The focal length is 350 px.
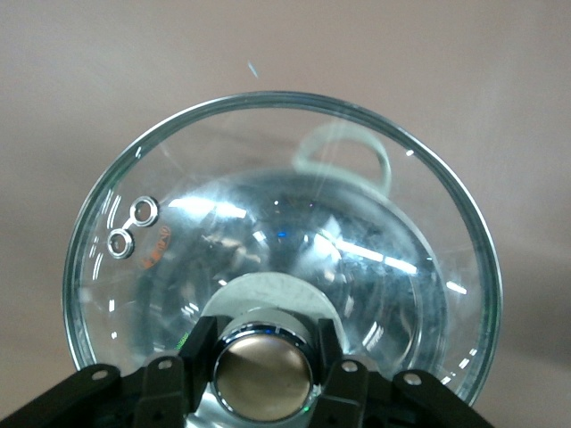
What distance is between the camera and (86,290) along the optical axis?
21.3cm

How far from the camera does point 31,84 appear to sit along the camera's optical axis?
1.163 feet

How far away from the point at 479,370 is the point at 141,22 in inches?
16.31

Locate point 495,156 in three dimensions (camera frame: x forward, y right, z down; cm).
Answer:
(36.8, 22.2, -6.6)

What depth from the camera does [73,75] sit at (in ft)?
1.160

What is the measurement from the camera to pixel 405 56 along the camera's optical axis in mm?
352

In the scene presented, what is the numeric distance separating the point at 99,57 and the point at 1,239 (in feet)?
0.743

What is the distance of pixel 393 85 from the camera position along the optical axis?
35.6cm

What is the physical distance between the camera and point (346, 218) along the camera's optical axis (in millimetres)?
217

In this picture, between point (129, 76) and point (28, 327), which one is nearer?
point (129, 76)

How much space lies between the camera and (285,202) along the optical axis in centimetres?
21.7

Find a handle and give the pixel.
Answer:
(343, 146)

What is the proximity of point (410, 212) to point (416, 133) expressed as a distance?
0.094 meters

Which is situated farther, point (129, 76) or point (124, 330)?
point (129, 76)

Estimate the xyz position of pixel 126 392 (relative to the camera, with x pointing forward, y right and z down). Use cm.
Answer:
(10.7, -5.1, 5.5)

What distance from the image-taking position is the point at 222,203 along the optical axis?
216 millimetres

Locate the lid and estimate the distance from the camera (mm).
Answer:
[277,222], 216 mm

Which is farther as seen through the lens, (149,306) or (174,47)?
(174,47)

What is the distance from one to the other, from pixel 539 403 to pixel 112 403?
0.496 m
